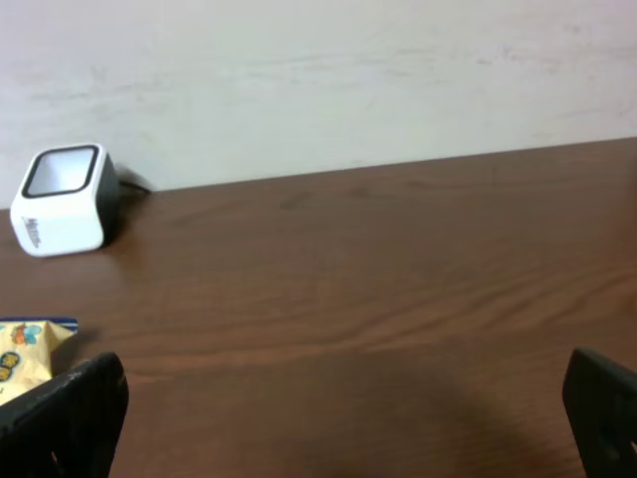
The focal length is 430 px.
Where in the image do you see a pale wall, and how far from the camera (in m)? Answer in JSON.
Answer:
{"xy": [316, 67], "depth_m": 0.530}

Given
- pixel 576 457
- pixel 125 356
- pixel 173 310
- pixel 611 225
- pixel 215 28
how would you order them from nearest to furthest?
pixel 576 457 < pixel 125 356 < pixel 173 310 < pixel 611 225 < pixel 215 28

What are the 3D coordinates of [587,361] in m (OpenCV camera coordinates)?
(0.055, 0.025, 0.085)

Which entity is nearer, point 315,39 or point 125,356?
point 125,356

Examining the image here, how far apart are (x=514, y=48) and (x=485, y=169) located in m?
0.154

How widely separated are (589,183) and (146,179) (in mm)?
568

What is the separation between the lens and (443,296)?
360mm

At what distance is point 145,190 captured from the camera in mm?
601

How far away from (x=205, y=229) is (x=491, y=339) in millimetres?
330

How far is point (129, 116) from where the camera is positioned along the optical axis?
549 mm

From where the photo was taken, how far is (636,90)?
22.26 inches

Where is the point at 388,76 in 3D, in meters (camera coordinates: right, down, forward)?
(0.089, -0.206, 0.540)

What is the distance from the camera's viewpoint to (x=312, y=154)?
58.8cm

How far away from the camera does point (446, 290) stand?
366 millimetres

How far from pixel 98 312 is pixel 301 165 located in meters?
0.315

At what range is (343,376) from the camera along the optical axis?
0.301 meters

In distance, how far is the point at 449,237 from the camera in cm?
43.6

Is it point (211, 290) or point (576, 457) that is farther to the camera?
point (211, 290)
